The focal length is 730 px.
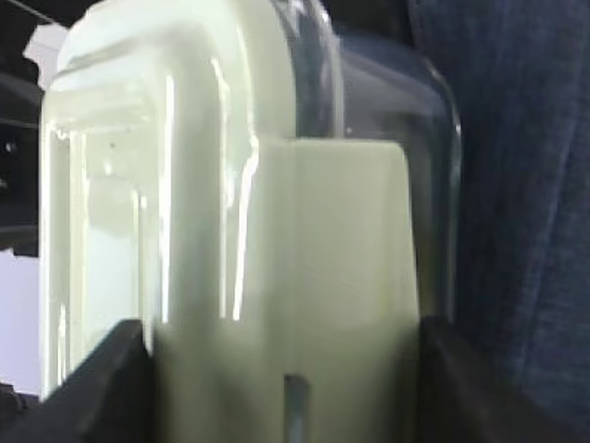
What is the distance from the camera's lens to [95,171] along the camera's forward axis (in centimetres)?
12.6

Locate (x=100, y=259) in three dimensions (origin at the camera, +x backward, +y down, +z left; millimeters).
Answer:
(-127, 7, 34)

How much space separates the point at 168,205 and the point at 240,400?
2.8 cm

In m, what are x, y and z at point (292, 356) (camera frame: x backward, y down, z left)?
(-0.096, 0.018, 0.000)

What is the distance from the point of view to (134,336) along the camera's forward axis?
108 mm

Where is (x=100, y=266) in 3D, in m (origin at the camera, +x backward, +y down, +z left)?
(-0.127, 0.008, 0.034)

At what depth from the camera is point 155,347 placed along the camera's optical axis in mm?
107

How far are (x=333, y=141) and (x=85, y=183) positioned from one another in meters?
0.054

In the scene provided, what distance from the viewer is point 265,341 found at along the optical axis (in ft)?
0.316

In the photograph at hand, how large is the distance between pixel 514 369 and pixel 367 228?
51 mm

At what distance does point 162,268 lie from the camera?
0.104 m

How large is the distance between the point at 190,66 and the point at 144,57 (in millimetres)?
11

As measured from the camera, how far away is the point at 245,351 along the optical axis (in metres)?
0.097

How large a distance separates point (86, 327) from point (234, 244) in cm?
5.1

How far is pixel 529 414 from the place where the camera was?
88mm

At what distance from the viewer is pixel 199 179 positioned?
99mm

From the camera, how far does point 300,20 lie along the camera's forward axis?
0.101 metres
